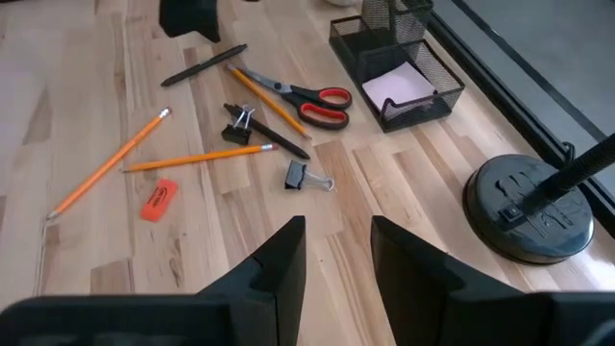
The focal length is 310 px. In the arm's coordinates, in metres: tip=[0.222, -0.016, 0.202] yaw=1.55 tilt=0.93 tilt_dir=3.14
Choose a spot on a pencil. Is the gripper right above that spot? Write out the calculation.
Pencil: pixel (165, 111)
Where the gripper would land: (328, 319)
Error right in the image ≈ -0.211 m
Error up in the image ≈ 0.248 m
Image right, in the arm's axes = (cos(yaw), sin(yaw)) = (cos(1.55), sin(1.55)) = (0.021, 1.000)
Image up, in the arm's axes = (-sin(yaw), cos(yaw)) = (-1.000, 0.021)
Move = error right × image right + error up × image up = -0.211 × (0.021, 1.000) + 0.248 × (-1.000, 0.021) = (-0.252, -0.206) m
Goal = tip + move = (0.222, -0.016) + (-0.252, -0.206) = (-0.030, -0.222) m
Distance to move = √((-0.252)² + (-0.206)²) = 0.325 m
Lined up (within 0.02 m)? 0.325 ≥ 0.02, so no
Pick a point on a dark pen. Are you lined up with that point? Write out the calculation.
Dark pen: pixel (193, 70)
Where the gripper would land: (328, 319)
Error right in the image ≈ -0.191 m
Error up in the image ≈ 0.327 m
Image right, in the arm's axes = (cos(yaw), sin(yaw)) = (cos(1.55), sin(1.55)) = (0.021, 1.000)
Image up, in the arm's axes = (-sin(yaw), cos(yaw)) = (-1.000, 0.021)
Move = error right × image right + error up × image up = -0.191 × (0.021, 1.000) + 0.327 × (-1.000, 0.021) = (-0.331, -0.184) m
Goal = tip + move = (0.222, -0.016) + (-0.331, -0.184) = (-0.109, -0.200) m
Distance to move = √((-0.331)² + (-0.184)²) = 0.379 m
Lined up (within 0.02 m)? 0.379 ≥ 0.02, so no
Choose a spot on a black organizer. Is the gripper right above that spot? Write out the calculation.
Black organizer: pixel (391, 35)
Where the gripper would land: (328, 319)
Error right in the image ≈ 0.094 m
Error up in the image ≈ 0.354 m
Image right, in the arm's axes = (cos(yaw), sin(yaw)) = (cos(1.55), sin(1.55)) = (0.021, 1.000)
Image up, in the arm's axes = (-sin(yaw), cos(yaw)) = (-1.000, 0.021)
Move = error right × image right + error up × image up = 0.094 × (0.021, 1.000) + 0.354 × (-1.000, 0.021) = (-0.352, 0.101) m
Goal = tip + move = (0.222, -0.016) + (-0.352, 0.101) = (-0.130, 0.085) m
Distance to move = √((-0.352)² + 0.101²) = 0.366 m
Lined up (within 0.02 m)? 0.366 ≥ 0.02, so no
